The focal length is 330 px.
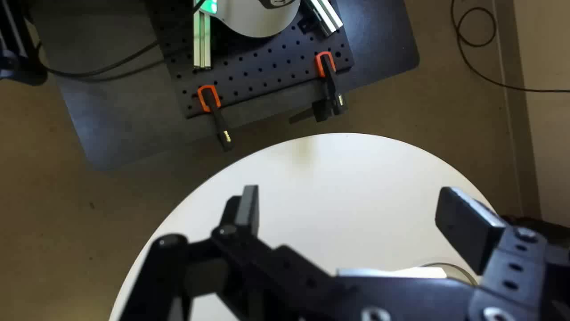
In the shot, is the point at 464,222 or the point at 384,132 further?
the point at 384,132

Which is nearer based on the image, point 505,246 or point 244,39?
point 505,246

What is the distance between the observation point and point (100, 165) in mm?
534

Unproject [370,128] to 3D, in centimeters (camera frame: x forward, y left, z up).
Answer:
(144.3, -37.2, 14.9)

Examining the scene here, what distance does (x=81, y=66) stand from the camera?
524mm

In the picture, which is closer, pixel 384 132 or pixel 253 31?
pixel 253 31

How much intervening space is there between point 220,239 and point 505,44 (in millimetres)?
1887

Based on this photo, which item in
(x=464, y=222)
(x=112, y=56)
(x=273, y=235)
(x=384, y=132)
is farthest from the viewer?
(x=384, y=132)

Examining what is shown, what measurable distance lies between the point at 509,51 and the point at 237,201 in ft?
6.061

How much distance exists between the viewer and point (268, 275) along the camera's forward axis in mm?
85

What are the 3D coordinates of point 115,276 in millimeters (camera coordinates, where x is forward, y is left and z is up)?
(1214, 634, -426)

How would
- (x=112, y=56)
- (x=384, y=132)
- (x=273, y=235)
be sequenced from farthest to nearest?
(x=384, y=132), (x=273, y=235), (x=112, y=56)

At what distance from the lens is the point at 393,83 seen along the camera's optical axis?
1463mm

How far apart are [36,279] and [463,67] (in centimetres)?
195.5

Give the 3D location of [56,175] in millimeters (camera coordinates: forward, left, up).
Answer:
(1162, 815, -50)

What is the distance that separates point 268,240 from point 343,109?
0.280m

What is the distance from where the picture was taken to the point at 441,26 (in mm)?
1507

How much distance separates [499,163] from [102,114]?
171.2 cm

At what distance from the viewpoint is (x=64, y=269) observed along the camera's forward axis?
1176 millimetres

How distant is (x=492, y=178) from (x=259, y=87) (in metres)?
1.478

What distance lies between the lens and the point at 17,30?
44.7 centimetres

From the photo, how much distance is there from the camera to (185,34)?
542 mm

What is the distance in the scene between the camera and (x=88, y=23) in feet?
1.719
